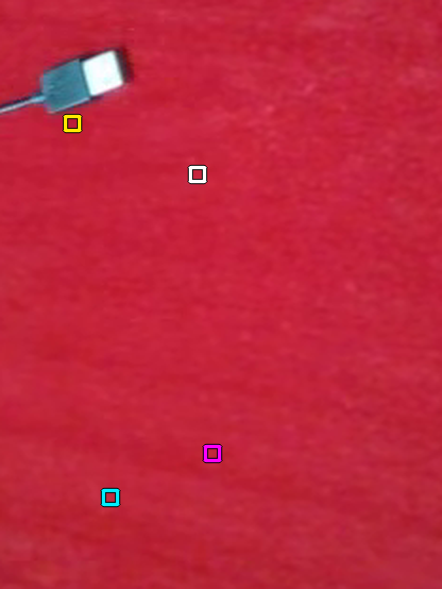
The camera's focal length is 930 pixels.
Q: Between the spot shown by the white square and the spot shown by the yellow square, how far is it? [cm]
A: around 5.5 centimeters
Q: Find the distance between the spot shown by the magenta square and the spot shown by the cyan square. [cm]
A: around 5.1 centimeters
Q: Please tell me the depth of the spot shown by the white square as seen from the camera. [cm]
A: around 34.1 centimeters
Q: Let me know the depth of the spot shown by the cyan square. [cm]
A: around 38.3 centimeters
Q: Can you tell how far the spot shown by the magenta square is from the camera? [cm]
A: around 36.1 centimeters
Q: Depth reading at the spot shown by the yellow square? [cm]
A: around 35.5 centimeters
